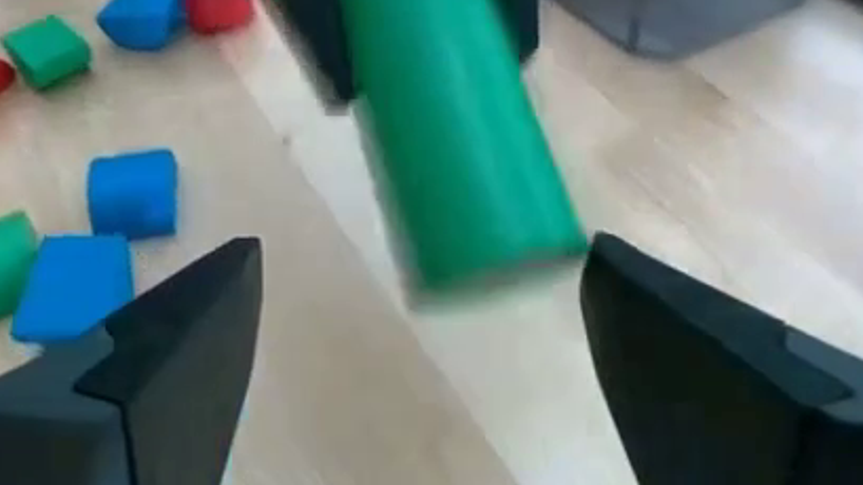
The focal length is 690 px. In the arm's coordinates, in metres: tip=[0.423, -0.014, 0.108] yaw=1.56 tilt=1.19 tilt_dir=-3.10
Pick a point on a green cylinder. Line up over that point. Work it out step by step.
Green cylinder: at (480, 203)
Spot straight below the gripper: (422, 259)
Offset right in the picture ≈ 0.010 m
Offset up in the picture ≈ 0.002 m
Picture right, in the arm's axes = (cos(yaw), sin(yaw)) = (cos(1.56), sin(1.56)) = (0.011, 1.000)
Picture up, in the arm's axes = (-sin(yaw), cos(yaw)) = (-1.000, 0.011)
Move = offset right × picture right + offset up × picture up = 0.010 × (0.011, 1.000) + 0.002 × (-1.000, 0.011) = (-0.002, 0.010) m
New position = tip + move = (0.423, -0.014) + (-0.002, 0.010) = (0.421, -0.004) m
Length of the move = √((-0.002)² + 0.010²) = 0.010 m
Lined up before the move (within 0.02 m)? 0.010 < 0.02, so yes
